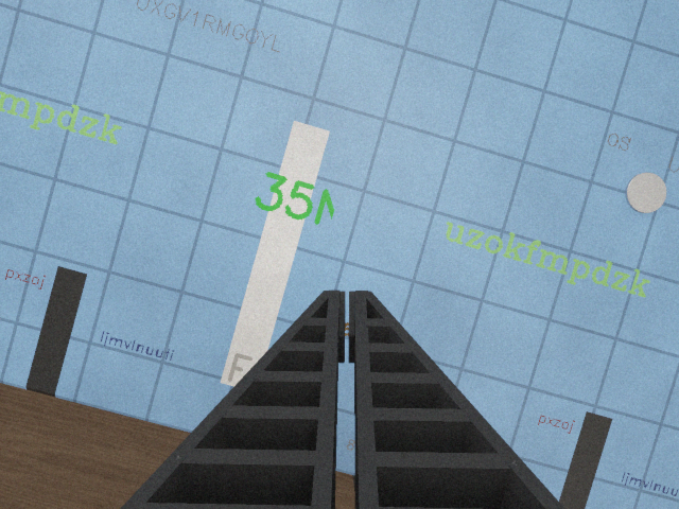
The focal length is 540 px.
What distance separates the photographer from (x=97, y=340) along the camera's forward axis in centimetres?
24.0

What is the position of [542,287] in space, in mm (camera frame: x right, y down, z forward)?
(94, 15, 248)

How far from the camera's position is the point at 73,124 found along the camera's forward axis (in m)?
0.23

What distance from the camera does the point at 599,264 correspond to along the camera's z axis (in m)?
0.25

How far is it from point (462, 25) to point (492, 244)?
0.325 ft

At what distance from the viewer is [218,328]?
0.24 meters

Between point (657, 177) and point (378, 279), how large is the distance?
0.14m

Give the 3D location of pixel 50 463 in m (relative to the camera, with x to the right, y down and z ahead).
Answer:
(-0.581, 0.421, 1.080)

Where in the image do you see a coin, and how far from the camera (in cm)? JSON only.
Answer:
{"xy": [645, 192], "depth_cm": 24.5}

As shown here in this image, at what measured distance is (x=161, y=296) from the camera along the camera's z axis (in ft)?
0.79

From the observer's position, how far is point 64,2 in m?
0.23

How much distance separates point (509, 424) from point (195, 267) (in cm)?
16.1

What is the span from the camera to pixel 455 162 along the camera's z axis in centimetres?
24.3

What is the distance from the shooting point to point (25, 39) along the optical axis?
0.763ft

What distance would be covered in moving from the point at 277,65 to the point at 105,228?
105 mm
